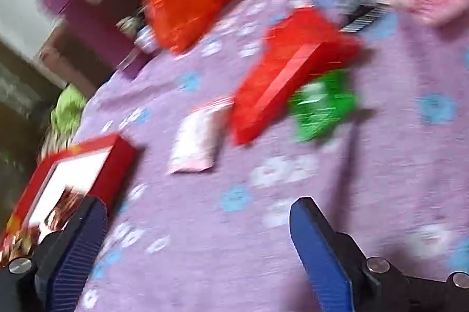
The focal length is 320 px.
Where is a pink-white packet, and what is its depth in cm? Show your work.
Position in the image: (200, 136)
Edges: (188, 173), (212, 101)
Size in pixels = √((212 − 188)² + (173 − 101)²) = 76 px
True size ≈ 6.7 cm
Distance from the camera = focal length × true size ÷ size in pixels = 320 × 6.7 ÷ 76 = 28.2 cm
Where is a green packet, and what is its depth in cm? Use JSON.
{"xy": [323, 105], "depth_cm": 18.6}
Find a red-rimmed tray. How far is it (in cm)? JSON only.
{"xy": [114, 168], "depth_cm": 33.3}
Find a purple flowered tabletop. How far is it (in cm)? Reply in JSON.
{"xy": [422, 176], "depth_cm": 12.7}
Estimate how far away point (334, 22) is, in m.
0.244
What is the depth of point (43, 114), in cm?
323.3
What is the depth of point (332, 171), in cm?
17.1
